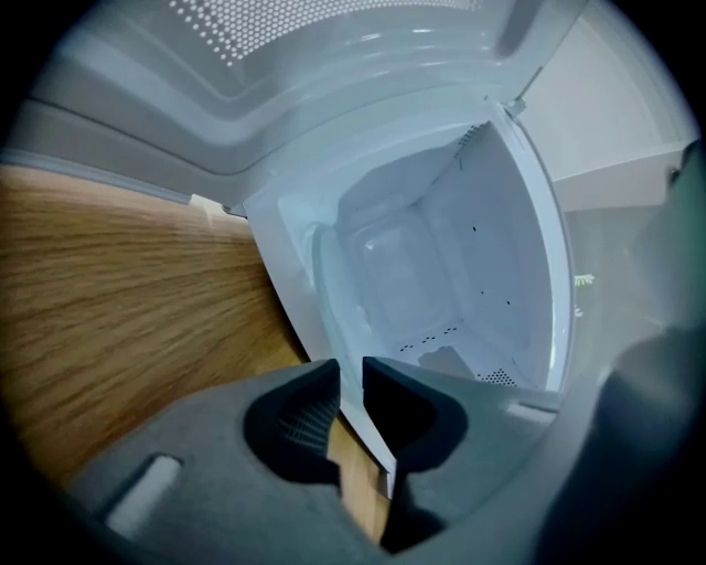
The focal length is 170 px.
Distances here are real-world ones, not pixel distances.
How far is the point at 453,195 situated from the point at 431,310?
0.791 feet

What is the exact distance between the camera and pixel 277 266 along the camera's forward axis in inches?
4.06

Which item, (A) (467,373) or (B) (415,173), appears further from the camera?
(A) (467,373)

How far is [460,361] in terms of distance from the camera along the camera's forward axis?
0.231 m

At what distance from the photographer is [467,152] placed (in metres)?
0.115

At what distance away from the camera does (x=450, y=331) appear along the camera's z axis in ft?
1.029

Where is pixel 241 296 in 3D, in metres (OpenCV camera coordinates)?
(-0.079, 0.012, 0.103)

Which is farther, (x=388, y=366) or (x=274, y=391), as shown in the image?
(x=388, y=366)

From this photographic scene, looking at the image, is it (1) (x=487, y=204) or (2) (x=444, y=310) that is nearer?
(1) (x=487, y=204)

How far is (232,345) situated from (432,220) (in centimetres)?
32.9

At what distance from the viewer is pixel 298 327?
109 millimetres

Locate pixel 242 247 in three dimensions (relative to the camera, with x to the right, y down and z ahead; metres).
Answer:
(-0.091, -0.025, 0.119)

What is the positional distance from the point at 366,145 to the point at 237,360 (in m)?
0.150

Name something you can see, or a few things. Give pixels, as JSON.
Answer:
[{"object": "turntable plate", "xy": [346, 297]}]

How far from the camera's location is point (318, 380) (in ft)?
0.264

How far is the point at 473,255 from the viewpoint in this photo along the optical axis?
0.214m

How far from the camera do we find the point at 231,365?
74 millimetres

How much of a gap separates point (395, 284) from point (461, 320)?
167 mm
